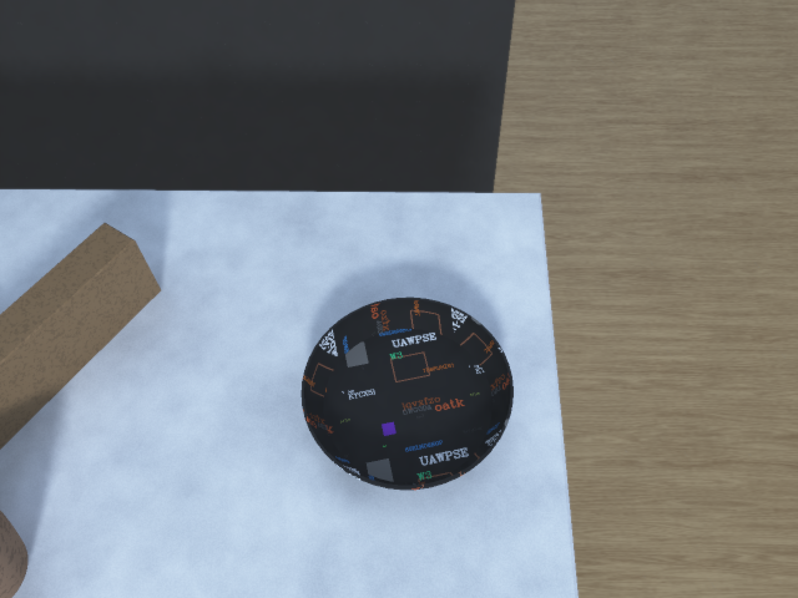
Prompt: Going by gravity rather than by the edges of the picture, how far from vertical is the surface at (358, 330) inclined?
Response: 27°

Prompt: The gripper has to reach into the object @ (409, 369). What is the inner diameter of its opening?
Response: 11 cm

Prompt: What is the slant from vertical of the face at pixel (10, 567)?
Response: 9°

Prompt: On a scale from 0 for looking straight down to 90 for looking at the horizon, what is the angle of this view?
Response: 34°

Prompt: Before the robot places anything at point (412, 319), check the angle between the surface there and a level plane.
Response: 61°

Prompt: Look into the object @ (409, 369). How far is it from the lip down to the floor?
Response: 2 cm

